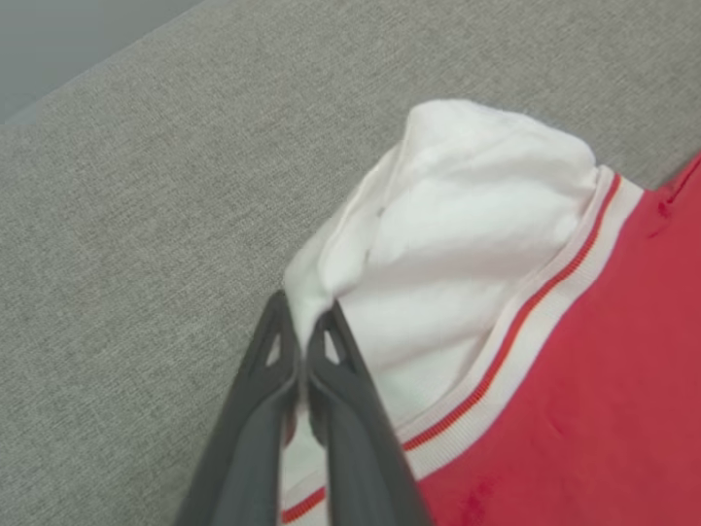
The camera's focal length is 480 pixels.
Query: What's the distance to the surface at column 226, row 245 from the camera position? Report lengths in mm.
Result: 177 mm
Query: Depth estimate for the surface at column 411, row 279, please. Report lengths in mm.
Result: 126 mm
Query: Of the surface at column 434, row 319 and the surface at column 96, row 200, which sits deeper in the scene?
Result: the surface at column 96, row 200
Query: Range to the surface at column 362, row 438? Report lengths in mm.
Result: 70 mm
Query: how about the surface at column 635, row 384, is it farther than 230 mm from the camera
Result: nope
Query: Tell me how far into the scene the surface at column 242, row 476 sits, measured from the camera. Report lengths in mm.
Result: 62 mm
